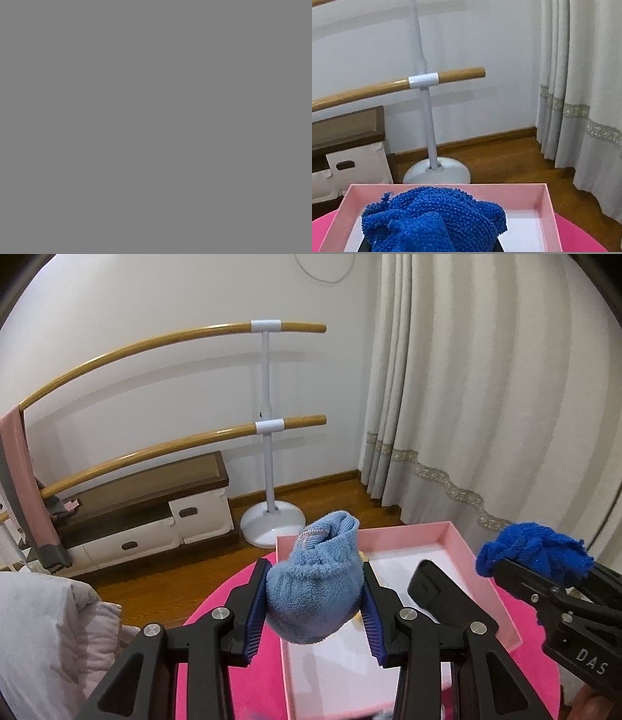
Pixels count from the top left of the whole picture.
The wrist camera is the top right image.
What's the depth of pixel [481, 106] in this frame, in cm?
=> 163.5
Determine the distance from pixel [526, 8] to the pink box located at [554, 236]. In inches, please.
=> 55.4
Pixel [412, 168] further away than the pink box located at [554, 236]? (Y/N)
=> Y
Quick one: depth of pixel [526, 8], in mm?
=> 1382
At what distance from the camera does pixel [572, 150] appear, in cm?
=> 134.8
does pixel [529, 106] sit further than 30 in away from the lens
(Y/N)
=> Y
